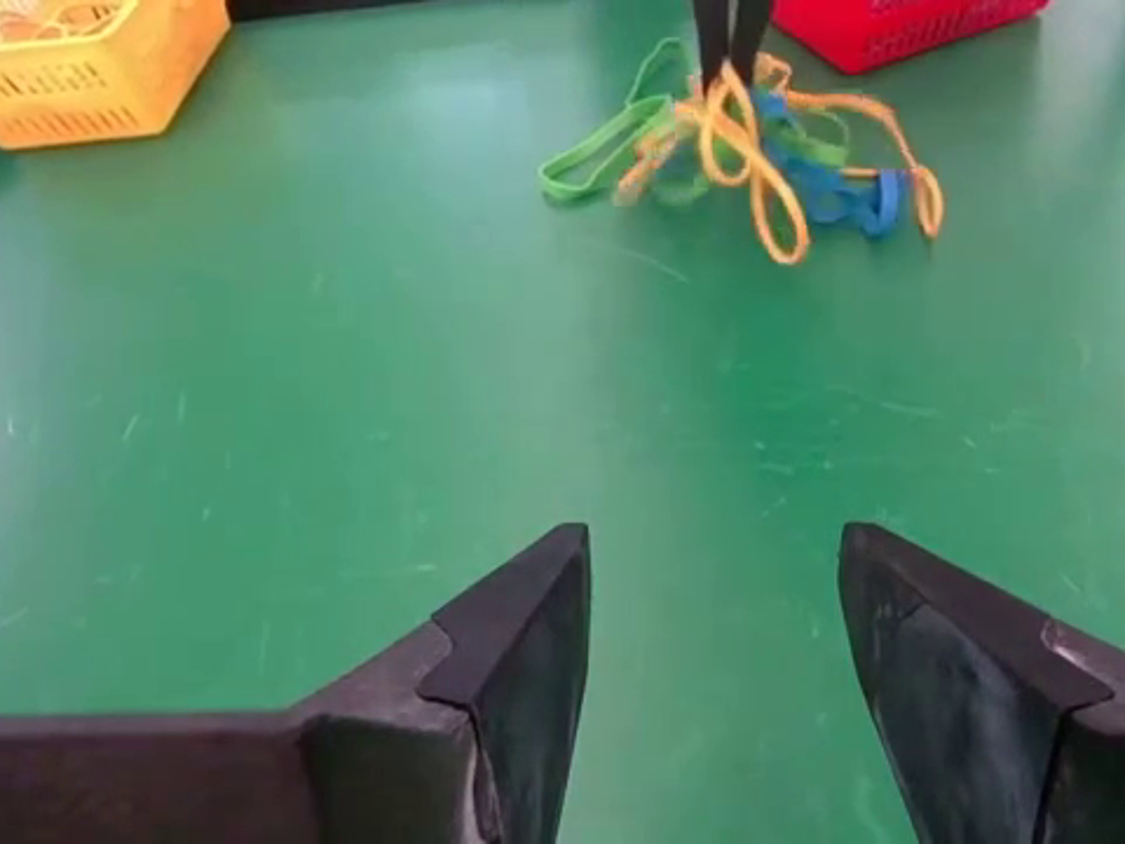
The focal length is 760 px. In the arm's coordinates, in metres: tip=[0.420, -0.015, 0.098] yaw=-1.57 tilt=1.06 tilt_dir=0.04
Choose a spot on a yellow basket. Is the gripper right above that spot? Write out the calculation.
Yellow basket: pixel (50, 57)
Going straight down, the gripper lands at: (720, 773)
Error right in the picture ≈ -0.291 m
Error up in the picture ≈ 0.305 m
Picture right, in the arm's axes = (cos(yaw), sin(yaw)) = (cos(-1.57), sin(-1.57)) = (0.001, -1.000)
Picture up, in the arm's axes = (-sin(yaw), cos(yaw)) = (1.000, 0.001)
Move = error right × picture right + error up × picture up = -0.291 × (0.001, -1.000) + 0.305 × (1.000, 0.001) = (0.305, 0.291) m
New position = tip + move = (0.420, -0.015) + (0.305, 0.291) = (0.725, 0.276) m
Length of the move = √(0.305² + 0.291²) = 0.422 m
Lined up (within 0.02 m)? 0.422 ≥ 0.02, so no
